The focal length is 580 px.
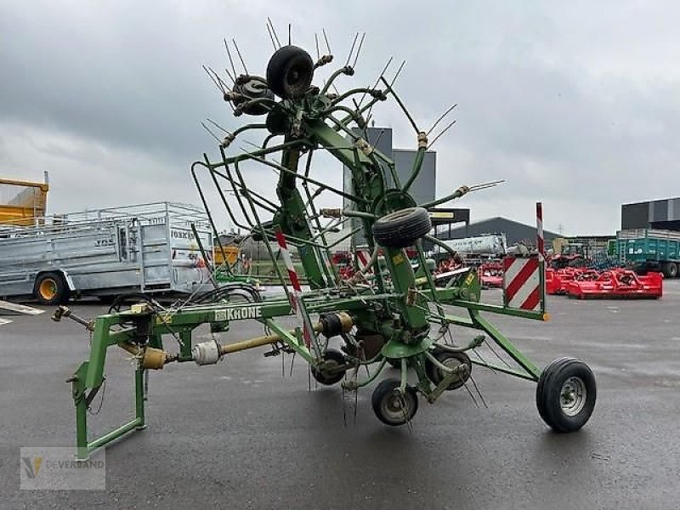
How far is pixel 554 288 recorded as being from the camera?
19844mm

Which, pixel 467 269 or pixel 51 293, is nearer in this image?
pixel 467 269

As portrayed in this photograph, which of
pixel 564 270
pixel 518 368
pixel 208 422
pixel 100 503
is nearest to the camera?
pixel 100 503

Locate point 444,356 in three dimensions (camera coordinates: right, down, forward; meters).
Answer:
(0.97, 0.93, 5.34)

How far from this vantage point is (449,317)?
495 cm

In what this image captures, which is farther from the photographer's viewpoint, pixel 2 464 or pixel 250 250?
pixel 250 250

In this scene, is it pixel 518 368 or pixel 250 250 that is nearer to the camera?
pixel 518 368

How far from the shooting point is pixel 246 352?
8.32m

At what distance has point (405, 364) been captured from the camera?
4.50 meters

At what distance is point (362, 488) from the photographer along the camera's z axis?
12.1ft

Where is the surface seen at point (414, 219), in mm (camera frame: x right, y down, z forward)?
(534, -253, 4164)

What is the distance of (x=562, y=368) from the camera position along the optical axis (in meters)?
4.73

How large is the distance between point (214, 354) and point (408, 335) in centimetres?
151

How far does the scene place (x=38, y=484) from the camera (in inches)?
147

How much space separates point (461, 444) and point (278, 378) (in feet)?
9.02

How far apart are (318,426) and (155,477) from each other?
1.49 metres

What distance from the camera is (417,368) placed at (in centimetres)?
457

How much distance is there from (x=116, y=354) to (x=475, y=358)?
483cm

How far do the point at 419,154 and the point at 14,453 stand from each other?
12.5 ft

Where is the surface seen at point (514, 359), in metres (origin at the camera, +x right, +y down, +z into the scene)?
(1.53, 0.91, 5.09)

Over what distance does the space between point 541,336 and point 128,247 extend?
997cm

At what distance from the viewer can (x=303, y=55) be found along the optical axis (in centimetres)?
450

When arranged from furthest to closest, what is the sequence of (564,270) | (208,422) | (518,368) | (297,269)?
(564,270)
(518,368)
(297,269)
(208,422)
